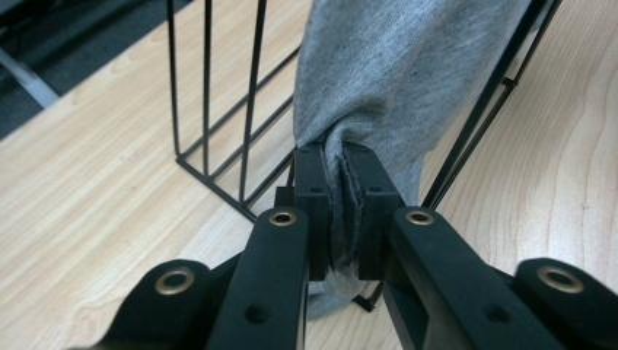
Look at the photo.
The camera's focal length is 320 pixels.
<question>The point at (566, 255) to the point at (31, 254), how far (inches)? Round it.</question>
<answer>Somewhere around 13 in.</answer>
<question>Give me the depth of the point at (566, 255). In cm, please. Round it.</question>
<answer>17 cm, roughly.</answer>
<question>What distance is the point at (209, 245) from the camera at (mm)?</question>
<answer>Estimated at 193 mm.</answer>
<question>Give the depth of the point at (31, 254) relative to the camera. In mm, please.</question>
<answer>It's roughly 199 mm from the lens.</answer>
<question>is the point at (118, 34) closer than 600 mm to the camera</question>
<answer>nope</answer>
